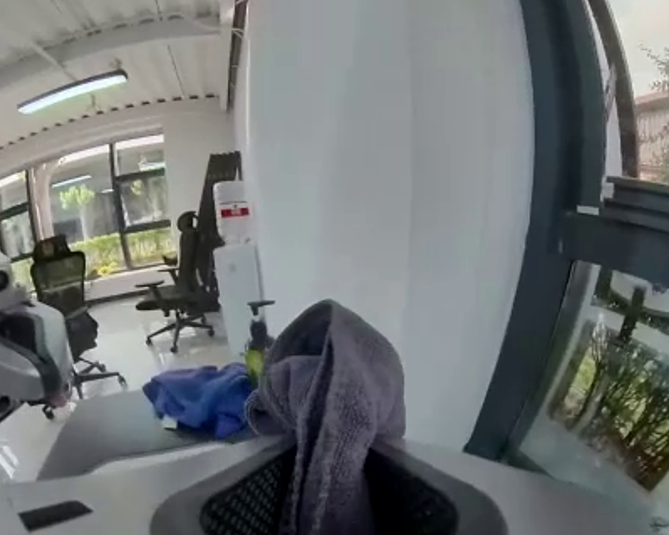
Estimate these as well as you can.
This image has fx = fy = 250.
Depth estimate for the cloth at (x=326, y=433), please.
approx. 7.9 cm
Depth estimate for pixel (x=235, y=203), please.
approx. 170.7 cm
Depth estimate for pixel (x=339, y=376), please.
approx. 9.2 cm
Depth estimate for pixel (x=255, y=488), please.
approx. 6.2 cm
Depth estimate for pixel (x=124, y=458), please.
approx. 25.4 cm
